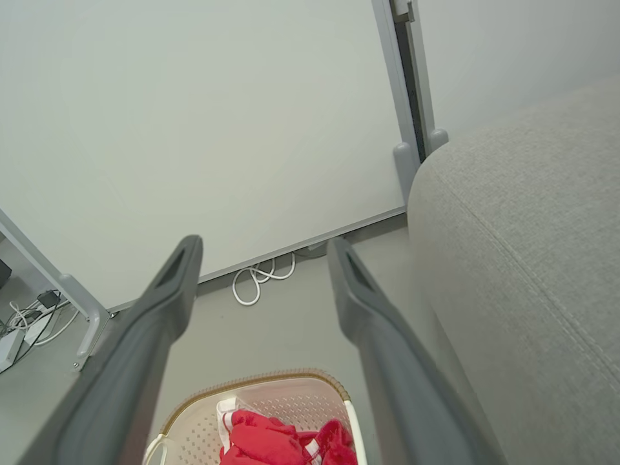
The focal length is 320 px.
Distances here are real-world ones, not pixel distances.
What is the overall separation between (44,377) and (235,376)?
0.701m

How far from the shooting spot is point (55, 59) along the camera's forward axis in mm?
535

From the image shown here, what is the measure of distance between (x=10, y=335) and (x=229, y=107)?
128.5 cm

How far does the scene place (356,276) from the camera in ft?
0.296

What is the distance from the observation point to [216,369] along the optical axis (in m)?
0.697

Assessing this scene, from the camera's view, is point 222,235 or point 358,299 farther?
point 222,235

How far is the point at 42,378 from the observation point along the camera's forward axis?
85.6cm

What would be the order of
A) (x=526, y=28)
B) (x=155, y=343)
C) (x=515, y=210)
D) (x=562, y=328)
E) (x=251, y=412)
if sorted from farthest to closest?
(x=526, y=28) > (x=251, y=412) > (x=515, y=210) > (x=562, y=328) > (x=155, y=343)

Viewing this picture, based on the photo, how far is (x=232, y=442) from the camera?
43.1cm

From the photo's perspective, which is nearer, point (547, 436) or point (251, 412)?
point (547, 436)

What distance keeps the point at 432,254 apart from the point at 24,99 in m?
0.814

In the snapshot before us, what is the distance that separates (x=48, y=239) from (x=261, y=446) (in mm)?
758

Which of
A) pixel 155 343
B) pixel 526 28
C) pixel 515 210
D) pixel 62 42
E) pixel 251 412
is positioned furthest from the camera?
pixel 526 28

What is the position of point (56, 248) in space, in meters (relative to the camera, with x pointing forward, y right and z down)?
(0.757, -0.683, 0.043)

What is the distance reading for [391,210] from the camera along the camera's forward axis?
0.831 metres

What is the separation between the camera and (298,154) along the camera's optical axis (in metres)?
0.713

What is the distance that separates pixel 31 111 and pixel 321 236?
72.1cm

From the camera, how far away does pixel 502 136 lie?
0.400 metres

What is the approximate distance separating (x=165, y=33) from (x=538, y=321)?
27.01 inches

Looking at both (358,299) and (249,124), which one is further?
(249,124)

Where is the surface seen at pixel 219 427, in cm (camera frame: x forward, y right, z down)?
(48.7, -14.5, 31.4)

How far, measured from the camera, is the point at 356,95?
0.663 meters

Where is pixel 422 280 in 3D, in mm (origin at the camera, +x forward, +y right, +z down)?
(525, 176, 77)
